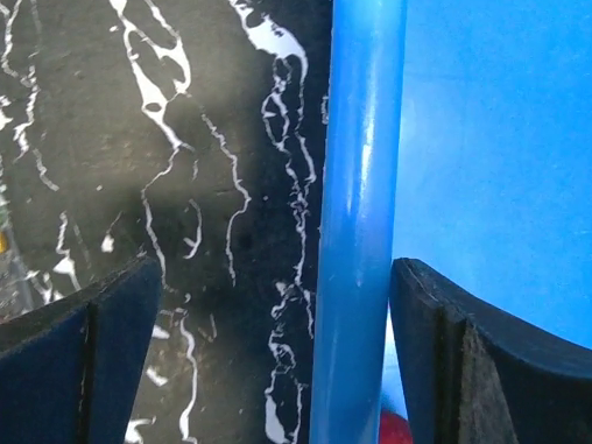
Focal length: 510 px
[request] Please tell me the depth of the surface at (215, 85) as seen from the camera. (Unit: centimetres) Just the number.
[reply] 23.0
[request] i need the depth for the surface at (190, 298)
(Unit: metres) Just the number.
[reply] 0.241
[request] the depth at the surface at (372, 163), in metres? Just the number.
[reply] 0.135
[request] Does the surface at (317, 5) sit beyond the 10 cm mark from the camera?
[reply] Yes
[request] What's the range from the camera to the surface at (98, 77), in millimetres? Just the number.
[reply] 220
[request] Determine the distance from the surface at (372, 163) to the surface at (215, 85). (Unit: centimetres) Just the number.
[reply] 12.0
